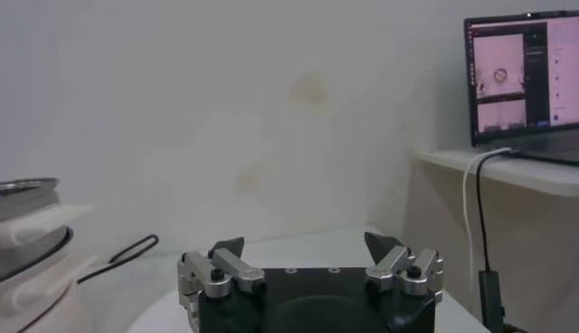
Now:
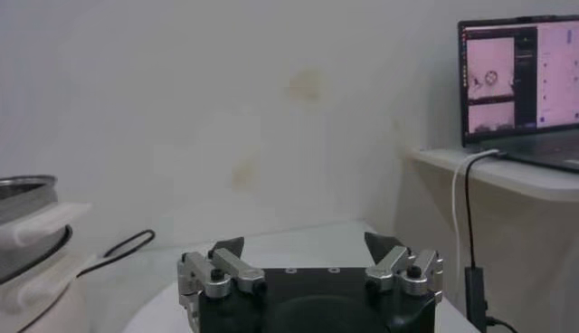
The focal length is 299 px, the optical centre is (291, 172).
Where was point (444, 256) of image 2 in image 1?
[457, 261]
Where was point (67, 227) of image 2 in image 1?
[67, 230]
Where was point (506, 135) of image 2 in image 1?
[518, 134]
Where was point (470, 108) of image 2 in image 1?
[479, 106]
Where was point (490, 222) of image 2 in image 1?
[505, 225]
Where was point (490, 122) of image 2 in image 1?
[501, 121]
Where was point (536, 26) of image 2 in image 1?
[545, 22]
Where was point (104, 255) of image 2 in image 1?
[109, 261]
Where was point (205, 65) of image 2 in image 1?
[209, 69]
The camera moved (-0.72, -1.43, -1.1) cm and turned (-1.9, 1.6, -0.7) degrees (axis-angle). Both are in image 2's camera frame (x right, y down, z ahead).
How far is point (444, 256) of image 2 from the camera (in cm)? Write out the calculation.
In image 1: (457, 261)
Lens distortion: small
With the camera's turn undone = (457, 261) rotated by (1.9, -1.6, 0.7) degrees = (444, 251)
Disparity in y = 251 - 256 = -5 px, too small to triangulate
Depth ≈ 80.8 cm
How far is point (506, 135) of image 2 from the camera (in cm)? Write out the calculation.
In image 1: (518, 134)
Lens distortion: small
With the camera's turn undone = (518, 134) rotated by (1.9, -1.6, 0.7) degrees = (507, 127)
Disparity in y = 127 - 135 = -8 px, too small to triangulate
Depth ≈ 66.1 cm
